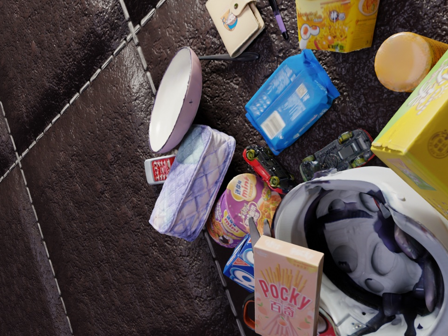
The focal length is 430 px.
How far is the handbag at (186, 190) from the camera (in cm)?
72.8
